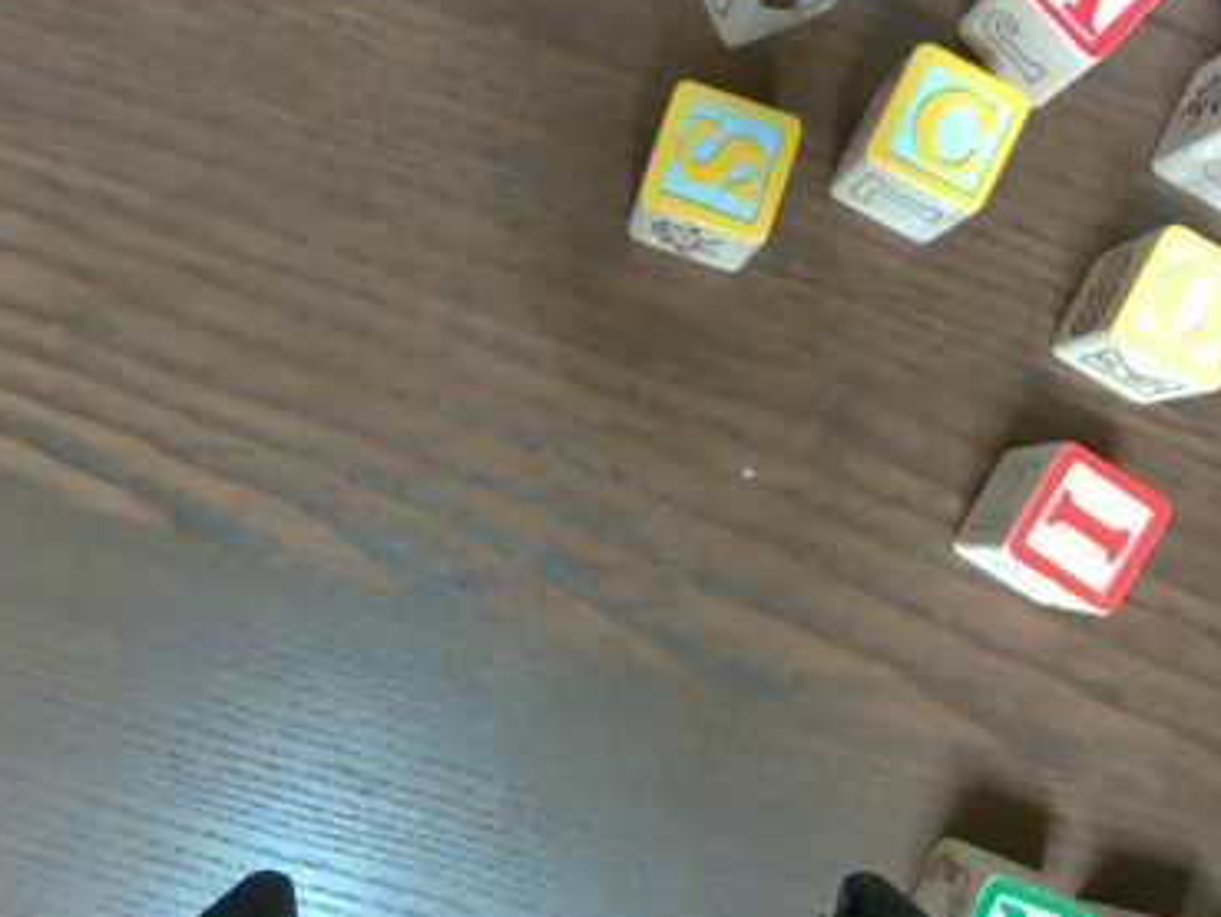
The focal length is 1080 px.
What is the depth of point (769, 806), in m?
0.28
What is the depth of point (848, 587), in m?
0.28
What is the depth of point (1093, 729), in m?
0.28
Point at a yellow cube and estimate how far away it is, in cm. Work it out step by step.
Pixel: (1176, 296)
Opposite edges: (1122, 391), (1206, 241)
Apparent size = sqrt((1206 - 1122)**2 + (391 - 241)**2) = 172 px
Physical size ~ 3.8 cm
Distance = focal length * physical size / apparent size = 1080 * 3.8 / 172 = 23.9 cm
